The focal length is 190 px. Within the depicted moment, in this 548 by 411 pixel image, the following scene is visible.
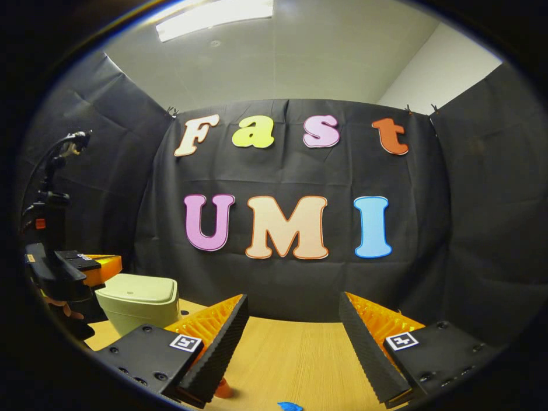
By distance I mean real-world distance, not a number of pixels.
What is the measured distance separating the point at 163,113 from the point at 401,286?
5.984ft

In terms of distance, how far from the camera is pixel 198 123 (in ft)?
3.554

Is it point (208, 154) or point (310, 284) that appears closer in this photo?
point (310, 284)

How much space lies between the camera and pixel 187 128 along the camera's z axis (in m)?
1.082

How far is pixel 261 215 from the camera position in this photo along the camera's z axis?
0.831 meters

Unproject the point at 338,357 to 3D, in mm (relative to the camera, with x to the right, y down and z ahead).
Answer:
(189, 530, 388)

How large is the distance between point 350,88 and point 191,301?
3.080 metres

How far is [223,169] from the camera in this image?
93.6 cm

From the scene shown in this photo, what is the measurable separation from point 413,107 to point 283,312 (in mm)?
2097

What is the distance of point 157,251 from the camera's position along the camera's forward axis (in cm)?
87.8

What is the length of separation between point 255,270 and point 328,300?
0.340 metres

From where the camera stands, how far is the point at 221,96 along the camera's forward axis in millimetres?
2015

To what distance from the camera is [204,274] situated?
80.7 centimetres

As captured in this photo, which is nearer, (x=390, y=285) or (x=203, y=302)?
(x=390, y=285)

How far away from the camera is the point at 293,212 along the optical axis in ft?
2.655

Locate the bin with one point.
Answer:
[138,306]

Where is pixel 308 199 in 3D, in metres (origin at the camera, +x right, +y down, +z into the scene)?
(0.147, -0.032, 0.816)

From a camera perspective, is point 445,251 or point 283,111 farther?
point 283,111
